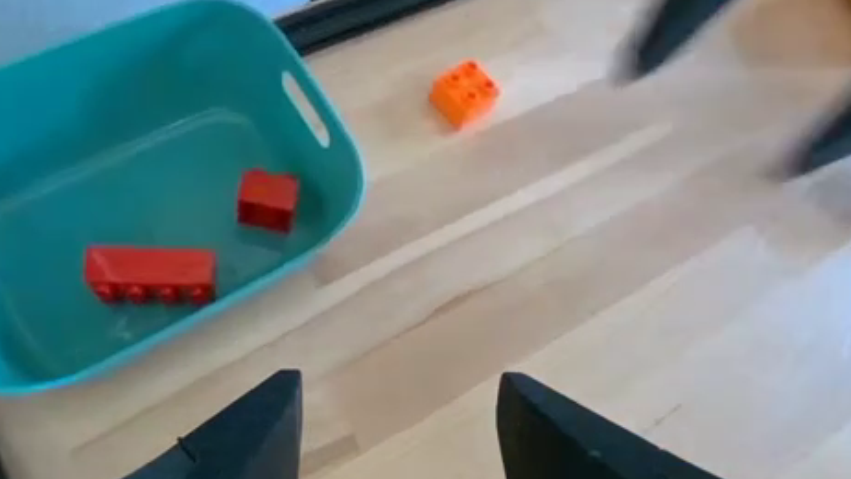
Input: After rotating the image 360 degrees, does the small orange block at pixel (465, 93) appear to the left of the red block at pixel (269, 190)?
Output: no
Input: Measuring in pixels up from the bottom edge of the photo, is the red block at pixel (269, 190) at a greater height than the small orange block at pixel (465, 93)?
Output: no
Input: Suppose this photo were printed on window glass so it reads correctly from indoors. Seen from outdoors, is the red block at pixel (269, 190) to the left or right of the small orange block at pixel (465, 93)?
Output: right
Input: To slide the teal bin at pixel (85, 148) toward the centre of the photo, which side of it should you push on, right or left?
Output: left
